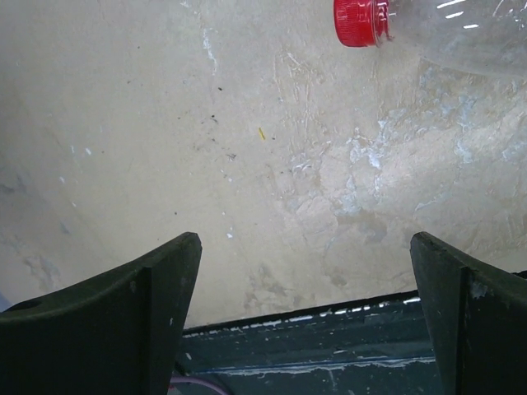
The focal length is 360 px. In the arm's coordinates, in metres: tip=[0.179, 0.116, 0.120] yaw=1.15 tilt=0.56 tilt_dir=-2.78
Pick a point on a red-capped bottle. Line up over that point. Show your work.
Red-capped bottle: at (480, 34)
Where the gripper would land: (372, 152)
Gap right in the picture ≈ 0.051 m
Gap up in the picture ≈ 0.074 m
Picture right, in the arm's axes = (cos(yaw), sin(yaw)) = (cos(1.15), sin(1.15)) = (0.408, 0.913)
Picture up, in the arm's axes = (-sin(yaw), cos(yaw)) = (-0.913, 0.408)
Move = gap right * picture right + gap up * picture up = 0.051 * (0.408, 0.913) + 0.074 * (-0.913, 0.408) = (-0.047, 0.077) m
Target = tip + move = (0.179, 0.116) + (-0.047, 0.077) = (0.132, 0.193) m
Distance to move = sqrt((-0.047)^2 + 0.077^2) = 0.090 m
Lined up before moving (within 0.02 m)? 0.090 >= 0.02, so no
